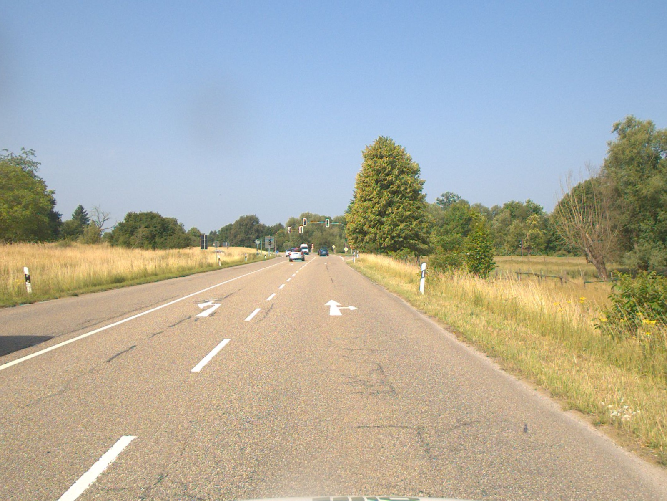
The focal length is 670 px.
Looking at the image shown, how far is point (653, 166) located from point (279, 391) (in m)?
82.9

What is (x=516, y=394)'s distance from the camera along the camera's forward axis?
23.5 ft

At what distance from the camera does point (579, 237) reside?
77.8 m

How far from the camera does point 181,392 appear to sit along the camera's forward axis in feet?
23.3

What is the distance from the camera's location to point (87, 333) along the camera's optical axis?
1200cm

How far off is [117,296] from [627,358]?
17044 mm

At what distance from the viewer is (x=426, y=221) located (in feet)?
257

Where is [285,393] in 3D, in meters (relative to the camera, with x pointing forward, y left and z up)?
(7.08, 0.50, -1.43)

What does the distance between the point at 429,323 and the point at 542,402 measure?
6826 millimetres

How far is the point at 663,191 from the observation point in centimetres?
7443

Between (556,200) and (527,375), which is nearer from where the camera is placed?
(527,375)

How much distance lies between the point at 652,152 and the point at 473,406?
80.2 meters

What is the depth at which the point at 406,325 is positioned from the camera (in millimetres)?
13352

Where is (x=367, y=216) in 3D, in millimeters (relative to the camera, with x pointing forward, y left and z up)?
(77542, -3903, 3665)

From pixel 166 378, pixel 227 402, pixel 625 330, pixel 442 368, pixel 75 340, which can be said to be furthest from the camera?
pixel 75 340

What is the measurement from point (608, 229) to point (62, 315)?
6679 cm

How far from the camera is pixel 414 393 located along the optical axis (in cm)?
715

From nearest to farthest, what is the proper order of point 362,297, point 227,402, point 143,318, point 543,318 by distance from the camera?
point 227,402 < point 543,318 < point 143,318 < point 362,297

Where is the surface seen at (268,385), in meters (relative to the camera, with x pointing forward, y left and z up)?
(7.44, 0.72, -1.43)

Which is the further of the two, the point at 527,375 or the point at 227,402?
the point at 527,375

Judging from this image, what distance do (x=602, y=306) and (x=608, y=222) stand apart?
2559 inches

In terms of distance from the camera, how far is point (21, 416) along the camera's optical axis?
6031mm

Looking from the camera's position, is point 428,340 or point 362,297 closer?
point 428,340
